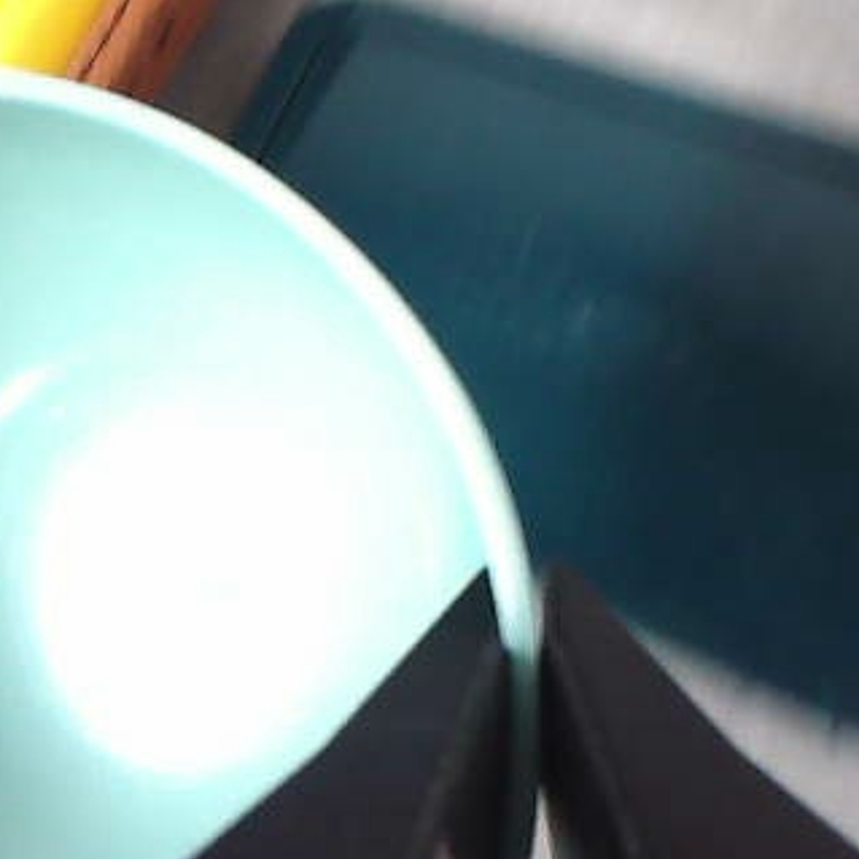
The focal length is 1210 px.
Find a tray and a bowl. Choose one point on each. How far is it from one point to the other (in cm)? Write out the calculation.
Tray: pixel (771, 362), depth ≈ 34.8 cm
Bowl: pixel (63, 475), depth ≈ 16.9 cm
Offset in the image plane ≈ 13.6 cm
Depth offset = 34.8 − 16.9 = 17.9 cm
Straight-line distance = √(offset in the image plane² + depth offset²) = √(13.6² + 17.9²) = 22.5 cm
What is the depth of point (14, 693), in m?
0.17
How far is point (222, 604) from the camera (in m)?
0.17
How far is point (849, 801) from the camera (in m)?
0.31
